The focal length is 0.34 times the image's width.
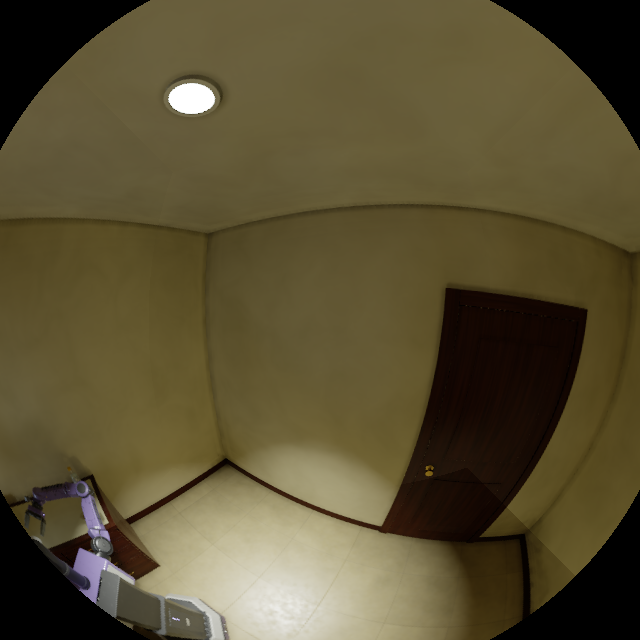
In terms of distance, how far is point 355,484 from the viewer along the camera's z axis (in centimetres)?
132.9

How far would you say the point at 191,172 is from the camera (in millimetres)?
645

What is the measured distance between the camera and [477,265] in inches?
34.29

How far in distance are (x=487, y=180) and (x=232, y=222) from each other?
159.9 centimetres

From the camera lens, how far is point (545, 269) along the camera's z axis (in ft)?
2.225

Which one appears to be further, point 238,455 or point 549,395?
point 238,455

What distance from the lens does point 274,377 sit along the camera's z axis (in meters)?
1.517

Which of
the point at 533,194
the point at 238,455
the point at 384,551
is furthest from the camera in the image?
the point at 238,455

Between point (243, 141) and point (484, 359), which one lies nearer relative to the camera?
point (243, 141)

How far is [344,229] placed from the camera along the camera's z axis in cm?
116.3

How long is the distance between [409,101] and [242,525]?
2.742 meters

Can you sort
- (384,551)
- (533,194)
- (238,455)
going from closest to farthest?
(533,194)
(384,551)
(238,455)

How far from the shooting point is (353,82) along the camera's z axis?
0.889ft

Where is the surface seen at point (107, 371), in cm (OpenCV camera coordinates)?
(-149.8, 36.3, 98.6)

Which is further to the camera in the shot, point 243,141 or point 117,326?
point 117,326

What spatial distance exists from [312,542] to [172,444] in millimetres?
1531

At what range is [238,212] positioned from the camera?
48.41 inches

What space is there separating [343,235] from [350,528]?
239.2cm

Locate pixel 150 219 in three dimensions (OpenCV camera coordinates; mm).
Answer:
(-1185, -703, 1087)

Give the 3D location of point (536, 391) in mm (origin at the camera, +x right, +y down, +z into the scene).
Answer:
(1194, 394, 731)

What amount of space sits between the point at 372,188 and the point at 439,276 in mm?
540

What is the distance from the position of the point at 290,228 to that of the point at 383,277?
0.675 m

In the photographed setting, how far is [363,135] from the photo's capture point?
48.3 centimetres
